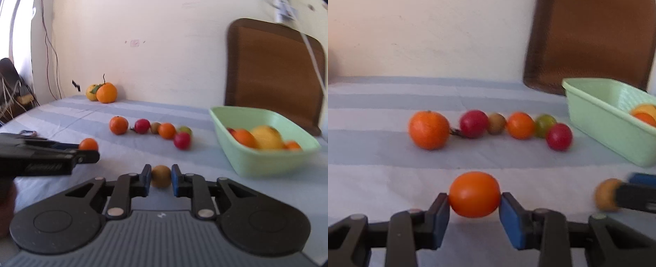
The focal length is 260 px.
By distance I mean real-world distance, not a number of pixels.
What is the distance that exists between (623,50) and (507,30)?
0.301 metres

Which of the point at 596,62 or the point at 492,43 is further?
the point at 596,62

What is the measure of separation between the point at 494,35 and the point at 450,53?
0.309 ft

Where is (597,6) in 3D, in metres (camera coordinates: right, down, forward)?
(0.229, -0.273, 0.483)

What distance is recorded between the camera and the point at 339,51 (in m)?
0.419

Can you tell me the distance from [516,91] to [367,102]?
0.846 ft

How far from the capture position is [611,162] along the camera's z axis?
10.73 inches

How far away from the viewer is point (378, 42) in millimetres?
436

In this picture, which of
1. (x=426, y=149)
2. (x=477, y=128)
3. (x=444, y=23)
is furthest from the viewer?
(x=444, y=23)

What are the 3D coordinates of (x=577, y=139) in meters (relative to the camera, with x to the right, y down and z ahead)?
(0.106, 0.007, 0.311)

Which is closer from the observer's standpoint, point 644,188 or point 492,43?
point 644,188

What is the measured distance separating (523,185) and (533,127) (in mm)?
87

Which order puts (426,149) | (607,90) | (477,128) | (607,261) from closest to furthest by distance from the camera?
(607,261) → (426,149) → (477,128) → (607,90)

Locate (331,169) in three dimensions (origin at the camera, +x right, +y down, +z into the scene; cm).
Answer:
(-13.8, 3.0, 19.3)

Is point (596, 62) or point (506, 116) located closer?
point (506, 116)

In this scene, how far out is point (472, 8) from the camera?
0.452m

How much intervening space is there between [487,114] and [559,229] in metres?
0.262

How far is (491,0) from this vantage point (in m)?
0.453

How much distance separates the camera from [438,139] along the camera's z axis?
0.775 feet

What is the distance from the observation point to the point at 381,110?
1.006 ft

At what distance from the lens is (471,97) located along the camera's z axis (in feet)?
1.281

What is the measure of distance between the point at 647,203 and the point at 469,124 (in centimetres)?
18.1

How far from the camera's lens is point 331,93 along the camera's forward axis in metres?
0.342
